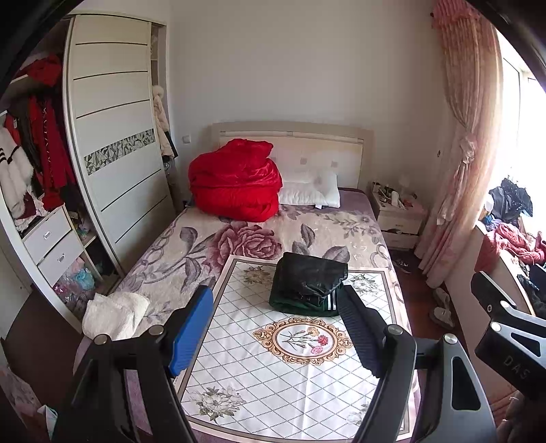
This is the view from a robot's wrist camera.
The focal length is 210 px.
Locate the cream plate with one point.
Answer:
I can't tell, because I don't see any cream plate.
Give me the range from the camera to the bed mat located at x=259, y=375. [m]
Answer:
0.72 m
